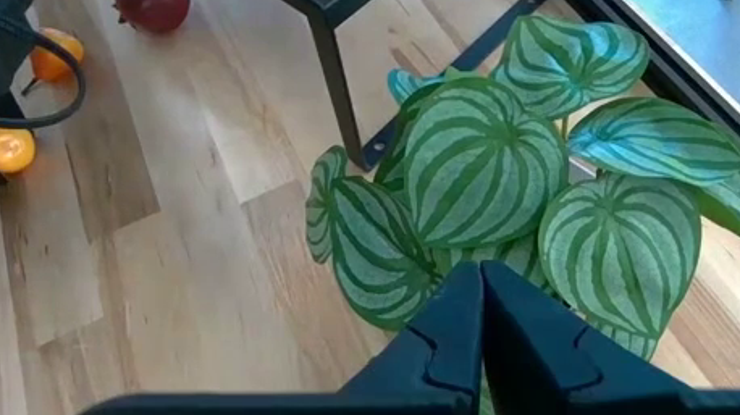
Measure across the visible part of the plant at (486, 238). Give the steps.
Real size: about 14.6 cm
Endpoints: (367, 319), (680, 107)
Size in the image = sqrt((680 - 367)^2 + (319 - 107)^2) = 378 px
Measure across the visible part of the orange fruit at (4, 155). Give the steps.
Real size: about 2.6 cm
Endpoints: (3, 171), (6, 129)
Size in the image = sqrt((6 - 3)^2 + (171 - 129)^2) = 42 px
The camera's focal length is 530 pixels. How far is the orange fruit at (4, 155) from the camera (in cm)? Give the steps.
Depth = focal length * real size / size in the image = 530 * 2.6 / 42 = 32.8 cm
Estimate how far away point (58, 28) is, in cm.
39.7
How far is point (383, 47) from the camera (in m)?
0.382
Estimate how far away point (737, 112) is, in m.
0.326
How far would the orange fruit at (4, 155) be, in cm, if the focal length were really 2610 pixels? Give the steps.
Depth = focal length * real size / size in the image = 2610 * 2.6 / 42 = 161.6 cm
